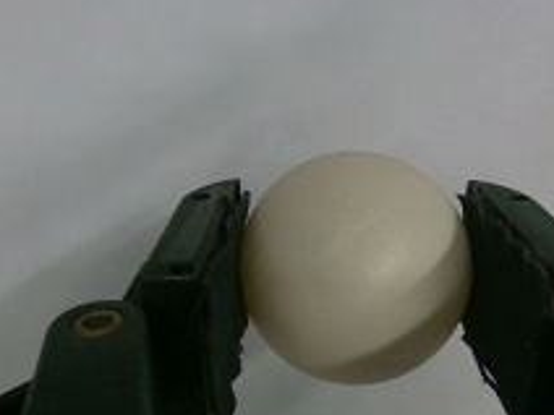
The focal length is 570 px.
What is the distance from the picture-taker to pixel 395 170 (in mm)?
84

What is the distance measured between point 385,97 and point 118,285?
0.326 ft

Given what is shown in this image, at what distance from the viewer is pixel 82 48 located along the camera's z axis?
180 millimetres

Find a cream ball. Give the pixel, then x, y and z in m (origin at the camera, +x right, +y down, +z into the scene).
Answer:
(354, 270), at (0.010, 0.008, 0.075)

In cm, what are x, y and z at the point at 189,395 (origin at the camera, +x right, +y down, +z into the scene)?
(-1.1, 2.4, 7.3)

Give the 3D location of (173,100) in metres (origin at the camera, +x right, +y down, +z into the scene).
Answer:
(-0.032, -0.033, 0.177)

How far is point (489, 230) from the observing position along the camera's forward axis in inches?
3.10

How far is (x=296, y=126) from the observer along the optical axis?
0.176 metres

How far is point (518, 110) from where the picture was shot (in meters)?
0.181

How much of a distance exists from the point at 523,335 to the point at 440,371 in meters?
0.097

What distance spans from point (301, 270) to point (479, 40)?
0.143 metres

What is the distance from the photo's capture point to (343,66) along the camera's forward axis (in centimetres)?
18.2

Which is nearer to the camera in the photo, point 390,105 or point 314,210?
point 314,210

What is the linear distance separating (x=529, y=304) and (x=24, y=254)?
5.47 inches

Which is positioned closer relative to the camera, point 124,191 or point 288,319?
point 288,319

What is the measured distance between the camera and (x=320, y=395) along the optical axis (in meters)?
0.155

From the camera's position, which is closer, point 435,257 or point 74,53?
point 435,257

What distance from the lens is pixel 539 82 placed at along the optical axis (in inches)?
7.26
